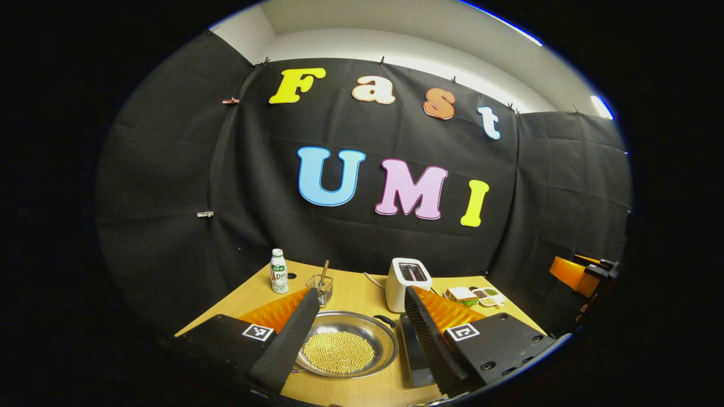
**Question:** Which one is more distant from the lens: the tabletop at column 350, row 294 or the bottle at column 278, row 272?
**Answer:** The tabletop.

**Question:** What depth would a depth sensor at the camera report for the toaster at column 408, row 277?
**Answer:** Approximately 56.3 centimeters.

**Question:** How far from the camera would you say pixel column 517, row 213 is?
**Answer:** Approximately 87.6 centimeters.

